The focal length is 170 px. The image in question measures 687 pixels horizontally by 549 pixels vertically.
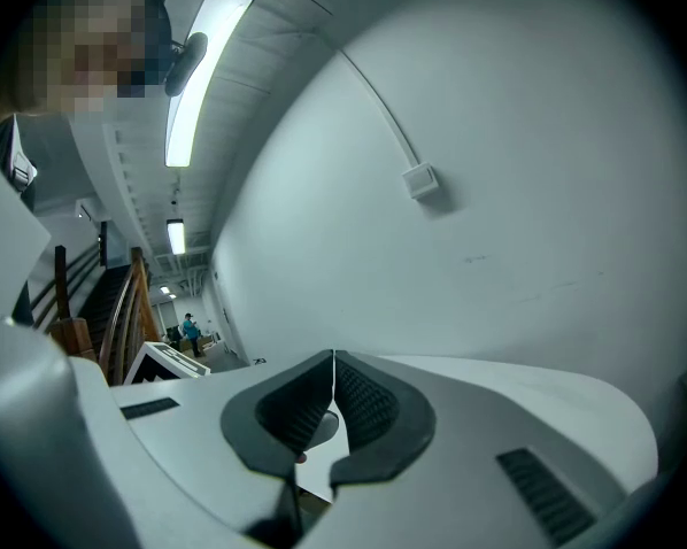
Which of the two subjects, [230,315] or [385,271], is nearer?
[385,271]

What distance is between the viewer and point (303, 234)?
899mm

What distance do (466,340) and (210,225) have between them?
3.427 meters

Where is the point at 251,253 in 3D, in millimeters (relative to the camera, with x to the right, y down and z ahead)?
(-823, -186, 1427)

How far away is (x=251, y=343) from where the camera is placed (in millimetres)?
2124

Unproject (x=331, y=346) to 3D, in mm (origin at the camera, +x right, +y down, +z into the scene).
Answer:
(-68, 411, 953)

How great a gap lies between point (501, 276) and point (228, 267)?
2601 mm

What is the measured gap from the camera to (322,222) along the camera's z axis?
0.795 meters

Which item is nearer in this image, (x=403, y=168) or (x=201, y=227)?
(x=403, y=168)

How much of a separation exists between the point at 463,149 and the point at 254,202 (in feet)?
4.479

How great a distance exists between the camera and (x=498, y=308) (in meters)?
0.417

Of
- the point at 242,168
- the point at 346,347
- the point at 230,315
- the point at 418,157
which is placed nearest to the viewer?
the point at 418,157

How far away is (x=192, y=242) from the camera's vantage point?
2461 millimetres

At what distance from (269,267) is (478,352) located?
51.26 inches

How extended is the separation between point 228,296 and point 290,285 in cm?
199.2

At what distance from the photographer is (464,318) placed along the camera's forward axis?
489 mm

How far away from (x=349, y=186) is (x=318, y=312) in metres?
0.670

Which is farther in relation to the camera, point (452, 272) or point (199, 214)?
point (199, 214)

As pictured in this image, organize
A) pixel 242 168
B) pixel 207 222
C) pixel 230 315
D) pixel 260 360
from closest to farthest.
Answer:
pixel 242 168 → pixel 260 360 → pixel 207 222 → pixel 230 315

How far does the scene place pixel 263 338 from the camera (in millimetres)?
1692

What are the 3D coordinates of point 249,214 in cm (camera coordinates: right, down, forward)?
(-78.8, -50.5, 130.7)

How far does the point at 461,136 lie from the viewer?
36.9 cm

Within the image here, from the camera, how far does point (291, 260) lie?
3.369ft
